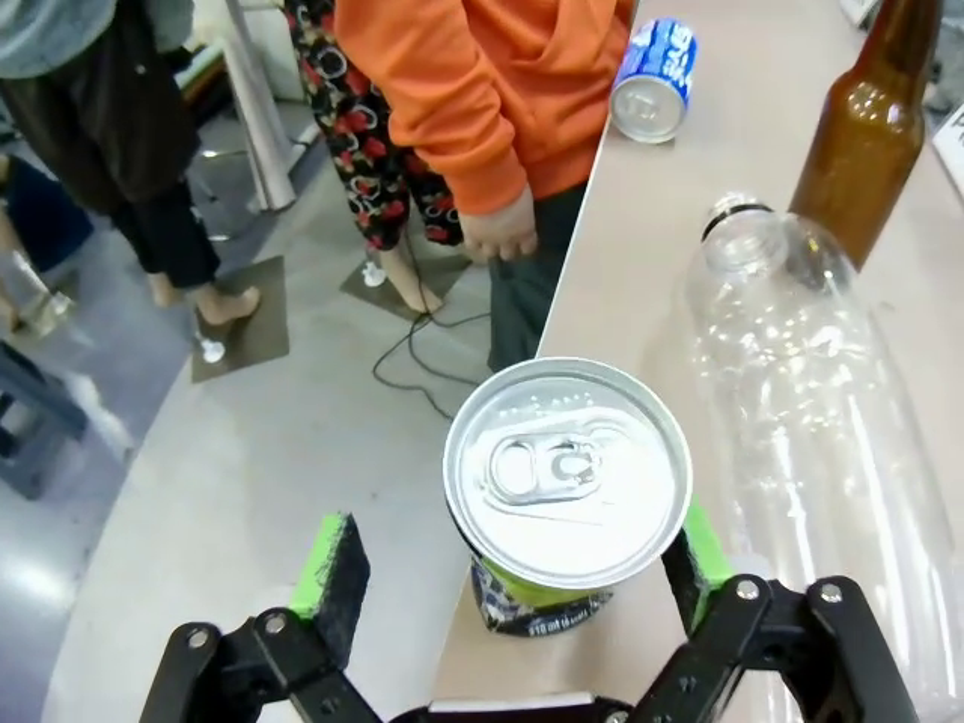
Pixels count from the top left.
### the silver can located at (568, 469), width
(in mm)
51 mm

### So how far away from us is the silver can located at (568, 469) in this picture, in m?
0.109 m

